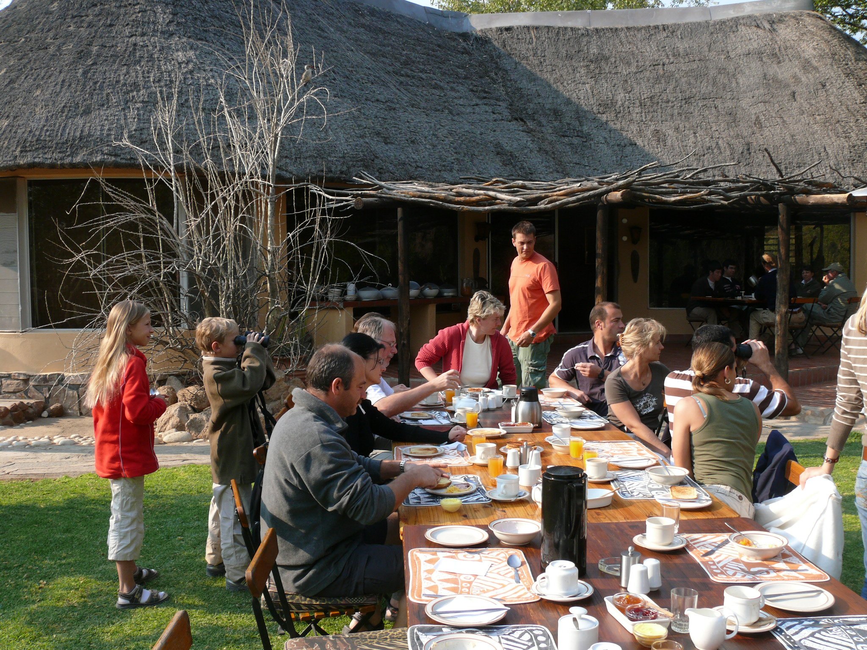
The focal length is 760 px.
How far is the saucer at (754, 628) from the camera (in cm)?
179.5
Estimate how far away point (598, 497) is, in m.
2.729
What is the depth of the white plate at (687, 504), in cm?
267.4
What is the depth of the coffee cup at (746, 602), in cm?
181.1
